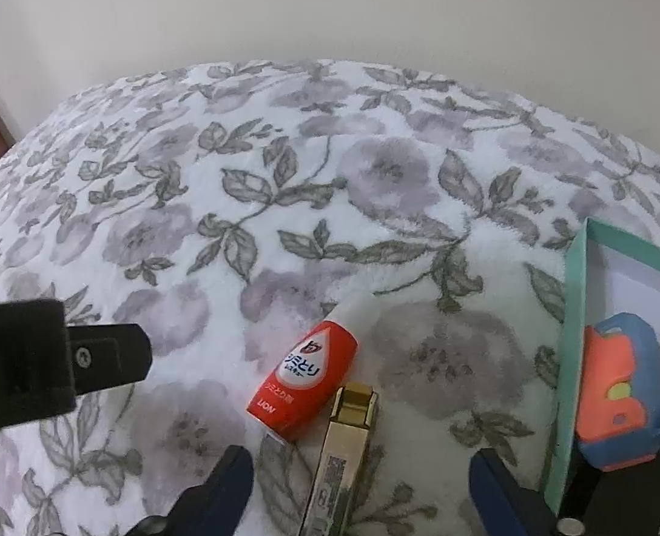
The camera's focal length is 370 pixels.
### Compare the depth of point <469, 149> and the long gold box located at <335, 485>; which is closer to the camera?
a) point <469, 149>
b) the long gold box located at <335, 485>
b

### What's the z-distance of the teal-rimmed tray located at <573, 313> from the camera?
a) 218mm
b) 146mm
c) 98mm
b

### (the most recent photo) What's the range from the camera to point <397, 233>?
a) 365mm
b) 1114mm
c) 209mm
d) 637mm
c

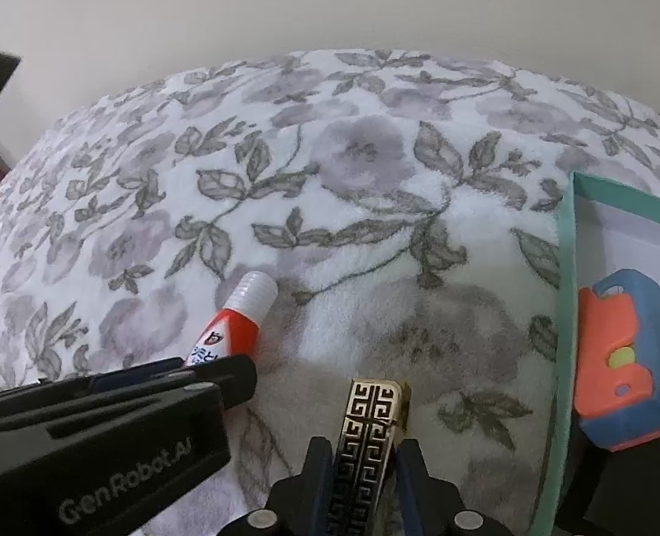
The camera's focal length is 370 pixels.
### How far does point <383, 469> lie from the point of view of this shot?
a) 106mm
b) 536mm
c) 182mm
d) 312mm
a

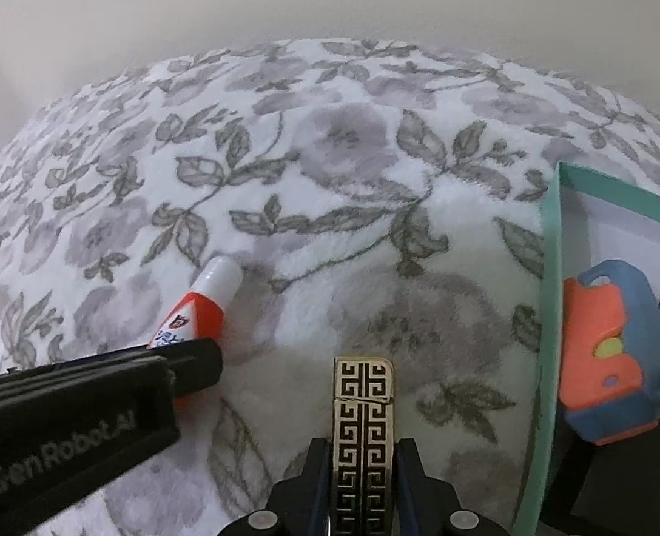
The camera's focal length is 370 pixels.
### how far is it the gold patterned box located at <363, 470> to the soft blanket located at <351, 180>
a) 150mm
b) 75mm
a

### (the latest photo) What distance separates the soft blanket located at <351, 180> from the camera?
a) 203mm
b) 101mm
a

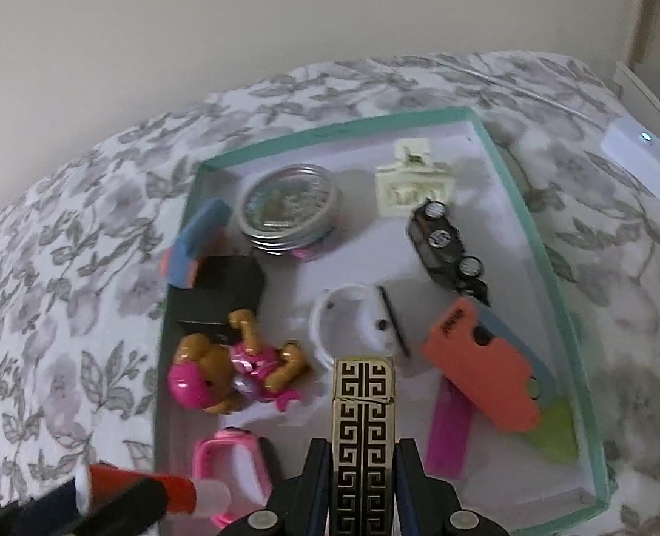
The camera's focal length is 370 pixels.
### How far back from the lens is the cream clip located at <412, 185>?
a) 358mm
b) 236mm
b

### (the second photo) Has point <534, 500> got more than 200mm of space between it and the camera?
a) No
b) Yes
a

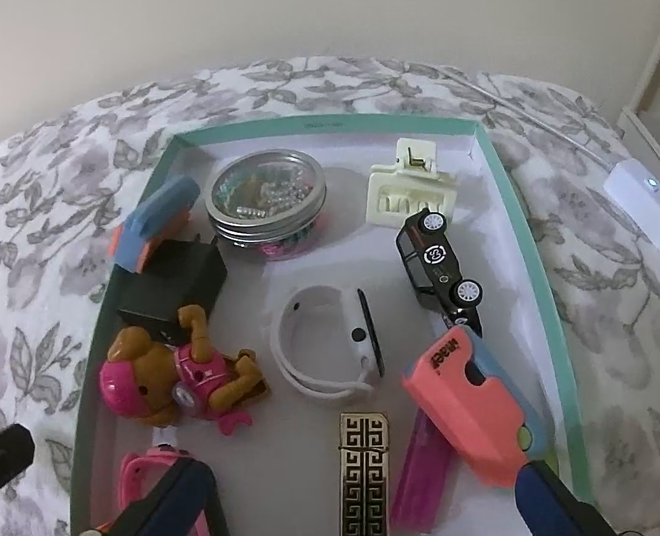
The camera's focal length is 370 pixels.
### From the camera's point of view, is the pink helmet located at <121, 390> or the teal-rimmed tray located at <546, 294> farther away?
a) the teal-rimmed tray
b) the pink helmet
a

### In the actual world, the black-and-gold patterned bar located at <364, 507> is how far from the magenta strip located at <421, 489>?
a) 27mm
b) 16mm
a

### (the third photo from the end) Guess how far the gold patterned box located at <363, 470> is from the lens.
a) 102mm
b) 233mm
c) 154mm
a

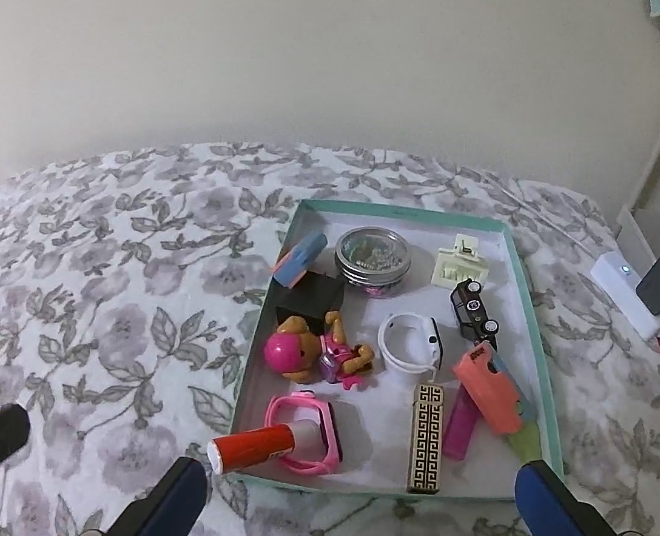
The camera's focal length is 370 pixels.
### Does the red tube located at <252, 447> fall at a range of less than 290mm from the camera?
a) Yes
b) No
a

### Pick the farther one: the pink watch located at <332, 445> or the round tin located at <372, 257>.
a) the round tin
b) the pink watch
a

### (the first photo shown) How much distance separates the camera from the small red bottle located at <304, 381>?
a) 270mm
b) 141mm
b

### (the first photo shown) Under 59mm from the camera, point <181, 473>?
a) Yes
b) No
b

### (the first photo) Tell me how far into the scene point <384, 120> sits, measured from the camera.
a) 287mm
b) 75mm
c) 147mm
a

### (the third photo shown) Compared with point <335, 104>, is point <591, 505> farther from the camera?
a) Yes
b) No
b

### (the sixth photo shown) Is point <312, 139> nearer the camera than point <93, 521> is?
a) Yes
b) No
b

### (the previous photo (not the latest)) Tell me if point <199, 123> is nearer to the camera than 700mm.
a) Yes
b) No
a

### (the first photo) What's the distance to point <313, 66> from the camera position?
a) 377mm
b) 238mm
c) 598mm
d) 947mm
a

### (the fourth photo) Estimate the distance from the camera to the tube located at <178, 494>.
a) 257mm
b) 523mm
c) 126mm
c

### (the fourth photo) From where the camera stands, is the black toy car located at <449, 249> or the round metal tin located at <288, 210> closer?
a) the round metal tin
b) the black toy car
b

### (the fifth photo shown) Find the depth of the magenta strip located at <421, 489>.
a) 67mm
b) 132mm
b

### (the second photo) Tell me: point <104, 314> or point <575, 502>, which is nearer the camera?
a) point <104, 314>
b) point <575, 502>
b

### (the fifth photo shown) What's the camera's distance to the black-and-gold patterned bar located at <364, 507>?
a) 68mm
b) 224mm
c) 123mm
c

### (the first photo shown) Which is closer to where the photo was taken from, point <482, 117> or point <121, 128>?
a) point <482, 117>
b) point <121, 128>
a

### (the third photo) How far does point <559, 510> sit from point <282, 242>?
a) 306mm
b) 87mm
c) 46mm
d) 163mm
d

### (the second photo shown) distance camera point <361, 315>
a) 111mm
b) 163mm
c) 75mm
b

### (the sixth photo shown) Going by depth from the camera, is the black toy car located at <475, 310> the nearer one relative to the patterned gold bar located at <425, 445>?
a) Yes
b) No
b

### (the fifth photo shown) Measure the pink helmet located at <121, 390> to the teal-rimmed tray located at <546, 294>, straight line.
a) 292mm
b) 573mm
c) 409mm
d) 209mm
d

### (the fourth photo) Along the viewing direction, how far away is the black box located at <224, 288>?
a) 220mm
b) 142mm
a

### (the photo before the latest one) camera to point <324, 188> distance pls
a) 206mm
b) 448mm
a

